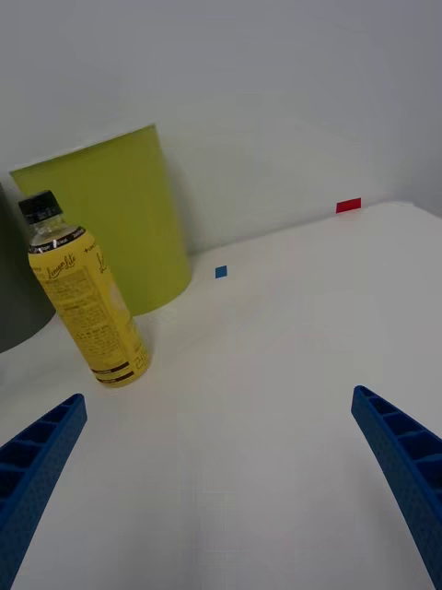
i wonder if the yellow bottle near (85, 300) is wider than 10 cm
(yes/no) no
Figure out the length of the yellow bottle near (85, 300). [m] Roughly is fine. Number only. 0.20
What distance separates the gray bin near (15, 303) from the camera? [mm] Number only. 520
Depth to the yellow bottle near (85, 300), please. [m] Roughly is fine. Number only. 0.33
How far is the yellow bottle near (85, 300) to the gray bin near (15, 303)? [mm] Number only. 254
